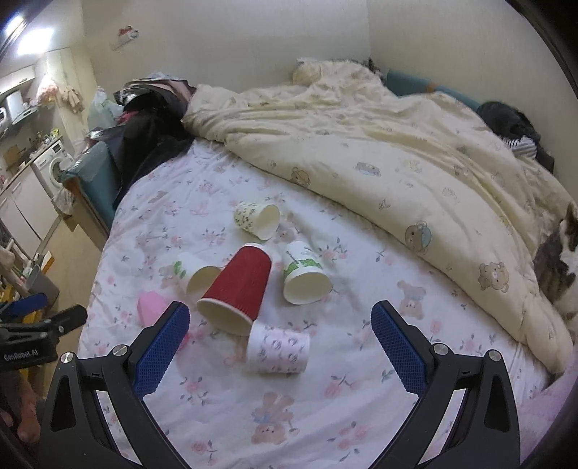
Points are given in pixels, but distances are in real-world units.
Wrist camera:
d(point (114,375), point (413,193)) - 44.5 cm
estimated 3D distance, point (202,183) to point (252,69) - 113.3 cm
est. distance point (288,93) to point (134,202) - 90.3 cm
